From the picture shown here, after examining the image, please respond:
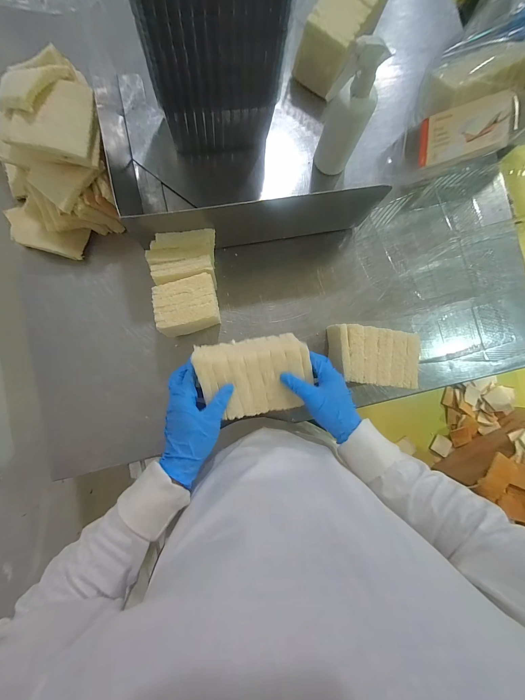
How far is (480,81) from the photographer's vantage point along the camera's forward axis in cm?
47.2

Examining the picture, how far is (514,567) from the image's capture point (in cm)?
25.4

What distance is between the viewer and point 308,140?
58.5 centimetres

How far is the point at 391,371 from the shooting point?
453 millimetres

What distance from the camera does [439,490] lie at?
12.66 inches

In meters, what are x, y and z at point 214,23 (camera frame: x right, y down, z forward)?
(-0.061, -0.419, 0.346)

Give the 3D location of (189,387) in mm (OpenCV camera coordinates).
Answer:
(-103, 53, 379)

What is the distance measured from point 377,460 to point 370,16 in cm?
78.6

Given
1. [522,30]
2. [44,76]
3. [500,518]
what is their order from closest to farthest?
[500,518] → [44,76] → [522,30]

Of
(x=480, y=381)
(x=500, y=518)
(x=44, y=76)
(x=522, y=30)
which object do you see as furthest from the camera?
(x=480, y=381)

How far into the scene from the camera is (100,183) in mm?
423

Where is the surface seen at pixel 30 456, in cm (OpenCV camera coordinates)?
(-50.2, 23.0, 58.3)

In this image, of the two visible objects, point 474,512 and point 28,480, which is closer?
point 474,512

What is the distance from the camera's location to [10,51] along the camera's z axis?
52.6 cm

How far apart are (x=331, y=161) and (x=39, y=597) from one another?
78.0 centimetres

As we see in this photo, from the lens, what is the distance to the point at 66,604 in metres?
0.264

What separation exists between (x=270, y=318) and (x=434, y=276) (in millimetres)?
359

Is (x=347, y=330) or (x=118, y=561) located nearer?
(x=118, y=561)

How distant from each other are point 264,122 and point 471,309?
56.1 centimetres

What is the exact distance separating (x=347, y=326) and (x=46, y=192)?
515 mm

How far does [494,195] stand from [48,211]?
894mm

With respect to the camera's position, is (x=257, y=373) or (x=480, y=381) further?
(x=480, y=381)

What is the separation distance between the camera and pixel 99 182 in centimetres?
42.3
